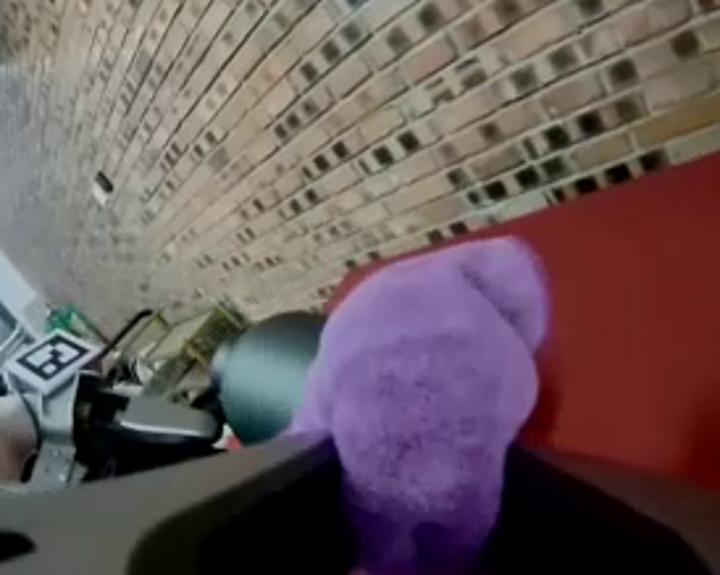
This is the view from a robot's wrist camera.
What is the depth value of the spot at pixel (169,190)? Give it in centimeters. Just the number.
139.9
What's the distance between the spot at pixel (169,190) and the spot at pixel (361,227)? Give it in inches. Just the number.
32.2
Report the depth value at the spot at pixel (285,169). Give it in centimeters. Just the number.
103.1
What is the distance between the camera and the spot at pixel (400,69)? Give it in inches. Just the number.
26.8
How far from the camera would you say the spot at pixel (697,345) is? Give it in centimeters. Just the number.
22.2
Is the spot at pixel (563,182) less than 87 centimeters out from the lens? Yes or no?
Yes
